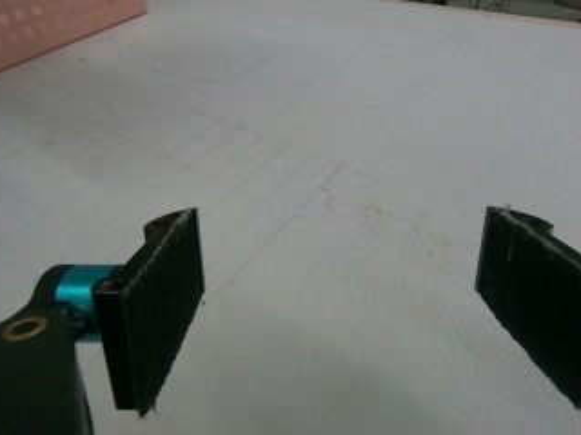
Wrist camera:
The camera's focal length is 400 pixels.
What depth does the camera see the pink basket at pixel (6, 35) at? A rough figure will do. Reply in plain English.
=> The pink basket at pixel (6, 35) lies at roughly 14 inches from the camera.
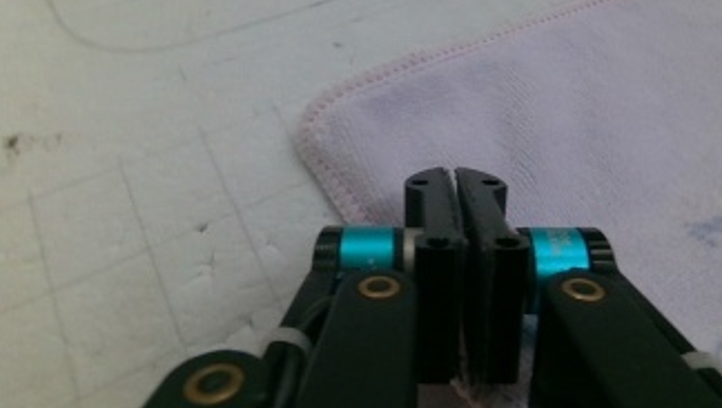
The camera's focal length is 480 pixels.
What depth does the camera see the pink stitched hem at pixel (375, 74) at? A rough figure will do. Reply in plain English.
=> The pink stitched hem at pixel (375, 74) lies at roughly 5 inches from the camera.
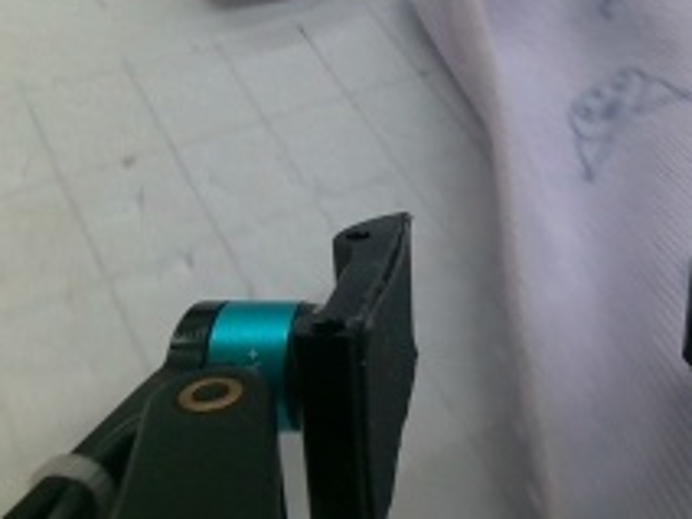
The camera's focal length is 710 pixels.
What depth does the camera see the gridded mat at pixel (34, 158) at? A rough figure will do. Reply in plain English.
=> The gridded mat at pixel (34, 158) lies at roughly 6 inches from the camera.
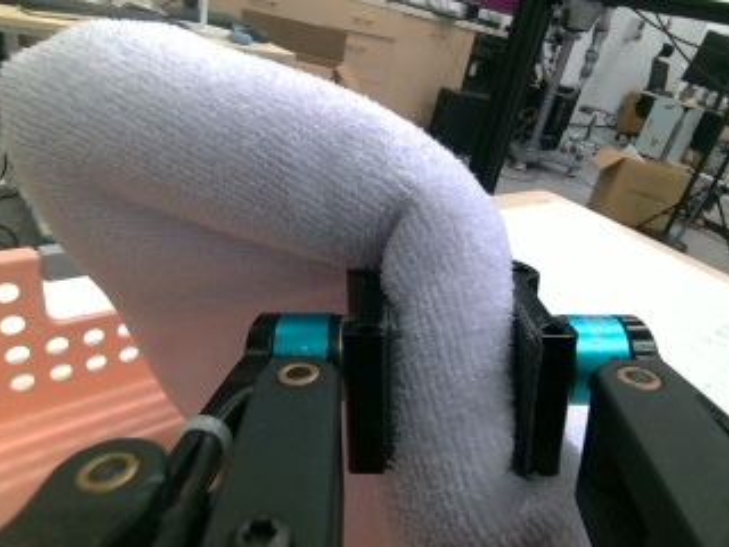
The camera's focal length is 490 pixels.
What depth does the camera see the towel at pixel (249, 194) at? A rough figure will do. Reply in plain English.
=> The towel at pixel (249, 194) lies at roughly 3 inches from the camera.
